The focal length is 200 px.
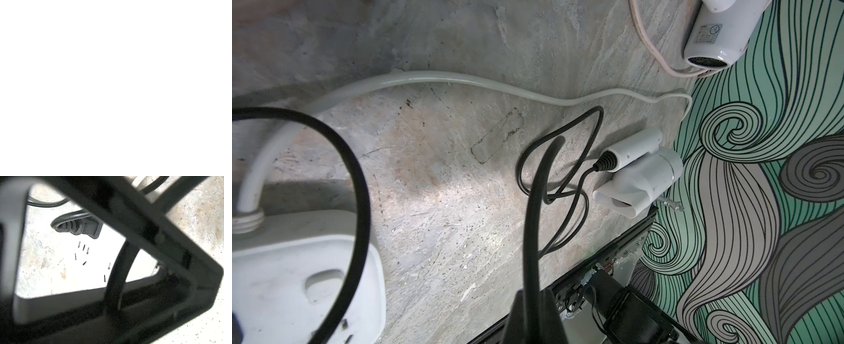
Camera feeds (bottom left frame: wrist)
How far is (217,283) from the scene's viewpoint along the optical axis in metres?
0.061

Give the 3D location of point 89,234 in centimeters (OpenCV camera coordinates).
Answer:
(-2.0, -2.4, 19.3)

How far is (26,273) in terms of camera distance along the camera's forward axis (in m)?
0.318

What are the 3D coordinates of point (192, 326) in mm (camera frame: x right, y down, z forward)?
(80, 60, 189)

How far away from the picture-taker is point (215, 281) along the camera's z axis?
0.060 m

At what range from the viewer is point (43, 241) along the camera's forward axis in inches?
11.29

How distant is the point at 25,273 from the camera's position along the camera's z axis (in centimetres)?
31.9

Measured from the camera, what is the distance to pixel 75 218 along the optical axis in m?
0.179

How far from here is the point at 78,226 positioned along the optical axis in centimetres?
18.1

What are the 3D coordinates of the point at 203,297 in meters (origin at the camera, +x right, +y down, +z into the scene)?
(0.029, 0.011, 0.060)

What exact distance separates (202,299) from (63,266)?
231 mm

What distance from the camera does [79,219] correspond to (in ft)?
0.591

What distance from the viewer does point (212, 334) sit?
0.591 ft
